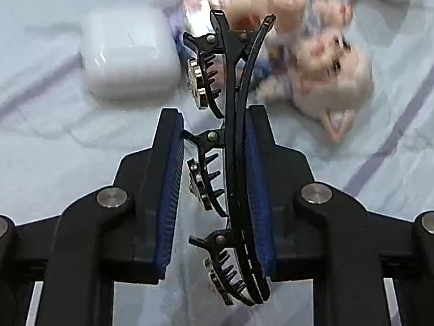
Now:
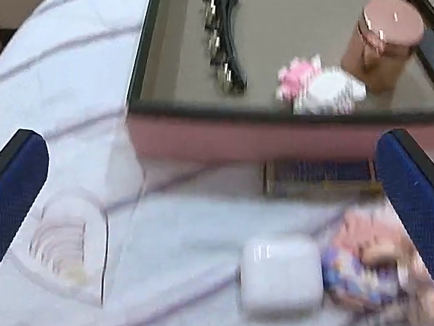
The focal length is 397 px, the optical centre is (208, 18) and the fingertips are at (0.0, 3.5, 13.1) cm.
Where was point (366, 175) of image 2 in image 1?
out of view
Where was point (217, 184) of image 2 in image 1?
out of view
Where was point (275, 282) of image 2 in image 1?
[119, 52]
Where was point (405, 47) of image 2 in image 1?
out of view
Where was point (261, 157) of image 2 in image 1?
out of view
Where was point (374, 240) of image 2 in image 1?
out of view
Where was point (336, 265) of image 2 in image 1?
[186, 28]
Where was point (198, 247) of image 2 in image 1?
[39, 33]
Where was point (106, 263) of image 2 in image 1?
out of view
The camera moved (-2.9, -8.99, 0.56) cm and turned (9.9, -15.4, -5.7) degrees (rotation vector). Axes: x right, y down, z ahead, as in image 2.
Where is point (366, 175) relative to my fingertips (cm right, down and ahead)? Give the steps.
In image 1: out of view, so can't triangulate
Depth by eye ~ 21.0 cm
Right of the camera ~ 9.4 cm
Down from the camera ~ 9.3 cm
From the fingertips = (right, down, depth) - fingertips = (9.4, 9.3, 21.0) - (0.0, 3.5, 13.1) = (9.4, 5.8, 7.9) cm
Would the fingertips close on that exact spot? no
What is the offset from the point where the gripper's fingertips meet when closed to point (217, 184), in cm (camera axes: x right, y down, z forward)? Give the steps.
In image 1: out of view, so can't triangulate
Depth by eye ~ 21.8 cm
Right of the camera ~ 0.5 cm
Down from the camera ~ 9.7 cm
From the fingertips = (right, down, depth) - fingertips = (0.5, 9.7, 21.8) - (0.0, 3.5, 13.1) = (0.5, 6.2, 8.7) cm
Would the fingertips close on that exact spot? no
